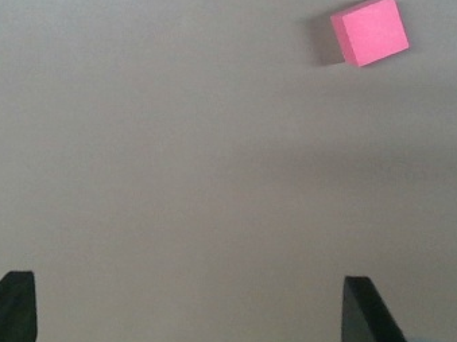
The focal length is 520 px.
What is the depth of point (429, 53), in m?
0.628
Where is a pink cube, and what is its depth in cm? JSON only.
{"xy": [370, 28], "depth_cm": 56.4}
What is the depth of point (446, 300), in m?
0.688
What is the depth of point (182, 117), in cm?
64.2
